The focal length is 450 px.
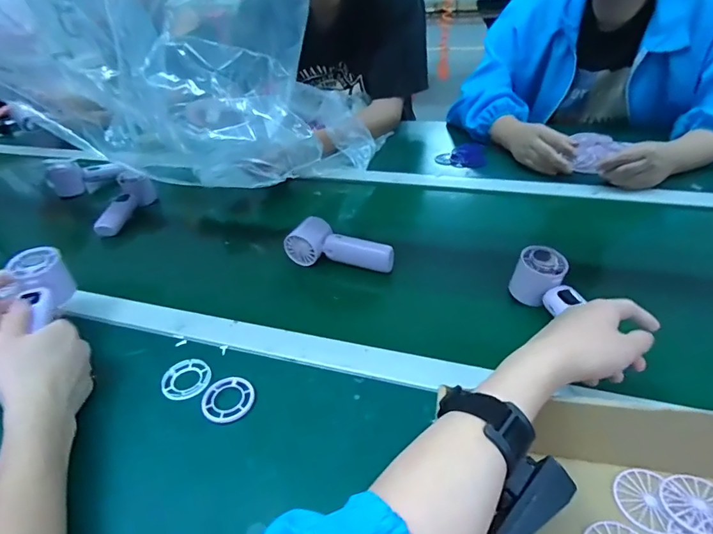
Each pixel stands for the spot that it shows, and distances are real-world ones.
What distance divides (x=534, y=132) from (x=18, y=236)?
5.070 feet

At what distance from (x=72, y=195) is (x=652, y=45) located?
3.922 feet

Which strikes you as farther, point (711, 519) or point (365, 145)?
point (365, 145)

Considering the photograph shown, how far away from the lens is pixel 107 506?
37.4 cm

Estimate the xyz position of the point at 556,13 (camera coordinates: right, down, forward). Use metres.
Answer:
(0.412, -0.524, 0.932)

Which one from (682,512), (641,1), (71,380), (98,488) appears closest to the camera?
(682,512)

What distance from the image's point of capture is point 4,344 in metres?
0.430

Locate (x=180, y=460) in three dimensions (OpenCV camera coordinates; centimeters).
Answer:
(-16.3, 17.9, 41.7)

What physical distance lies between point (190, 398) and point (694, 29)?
3.385 feet

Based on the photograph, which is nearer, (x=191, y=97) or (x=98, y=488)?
(x=191, y=97)

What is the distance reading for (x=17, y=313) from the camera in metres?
0.472

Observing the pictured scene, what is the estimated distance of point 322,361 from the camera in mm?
500

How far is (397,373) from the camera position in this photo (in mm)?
490

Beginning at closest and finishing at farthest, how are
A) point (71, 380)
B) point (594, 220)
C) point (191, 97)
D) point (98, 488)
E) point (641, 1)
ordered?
point (191, 97) < point (98, 488) < point (71, 380) < point (641, 1) < point (594, 220)

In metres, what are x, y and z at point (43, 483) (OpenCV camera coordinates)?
(-0.256, 0.177, 0.369)

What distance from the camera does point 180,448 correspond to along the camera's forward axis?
0.427m

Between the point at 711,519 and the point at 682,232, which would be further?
the point at 682,232

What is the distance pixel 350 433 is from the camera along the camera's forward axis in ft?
1.477

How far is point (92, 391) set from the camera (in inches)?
19.58

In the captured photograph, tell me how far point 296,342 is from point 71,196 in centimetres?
71.7

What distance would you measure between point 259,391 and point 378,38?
0.842m

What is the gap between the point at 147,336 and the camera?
56.4 cm

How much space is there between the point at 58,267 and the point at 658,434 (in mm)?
718
